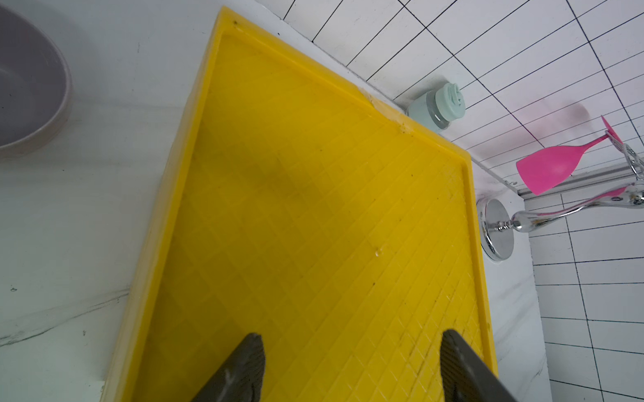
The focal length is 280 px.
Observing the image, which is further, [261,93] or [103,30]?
[103,30]

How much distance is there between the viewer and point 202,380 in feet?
0.311

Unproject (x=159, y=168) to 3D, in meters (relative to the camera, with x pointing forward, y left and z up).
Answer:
(0.301, 0.166, 0.033)

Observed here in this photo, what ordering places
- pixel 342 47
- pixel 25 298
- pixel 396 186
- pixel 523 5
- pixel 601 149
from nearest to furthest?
pixel 396 186
pixel 25 298
pixel 523 5
pixel 342 47
pixel 601 149

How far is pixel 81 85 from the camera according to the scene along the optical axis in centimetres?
27.9

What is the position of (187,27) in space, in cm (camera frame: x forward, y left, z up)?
(34.6, 16.4, 20.2)

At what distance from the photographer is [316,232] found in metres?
0.130

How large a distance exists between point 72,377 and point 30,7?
30.5 cm

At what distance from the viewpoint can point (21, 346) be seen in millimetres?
231

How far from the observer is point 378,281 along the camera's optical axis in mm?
145

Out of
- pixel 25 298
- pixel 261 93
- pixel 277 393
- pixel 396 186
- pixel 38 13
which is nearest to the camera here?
pixel 277 393

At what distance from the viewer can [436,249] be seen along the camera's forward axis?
0.579ft

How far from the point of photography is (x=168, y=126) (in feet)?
1.029

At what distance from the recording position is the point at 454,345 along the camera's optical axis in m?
0.083

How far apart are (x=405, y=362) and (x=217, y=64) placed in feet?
0.525

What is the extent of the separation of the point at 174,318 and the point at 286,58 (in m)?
0.113

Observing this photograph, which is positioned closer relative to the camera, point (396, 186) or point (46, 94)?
point (396, 186)

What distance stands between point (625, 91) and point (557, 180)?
0.188 metres

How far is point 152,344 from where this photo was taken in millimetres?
90

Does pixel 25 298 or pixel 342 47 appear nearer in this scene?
pixel 25 298

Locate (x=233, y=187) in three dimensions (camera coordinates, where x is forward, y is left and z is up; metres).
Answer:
(0.113, 0.034, 0.005)

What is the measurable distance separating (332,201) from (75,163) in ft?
0.854

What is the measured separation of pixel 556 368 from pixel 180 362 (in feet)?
3.154
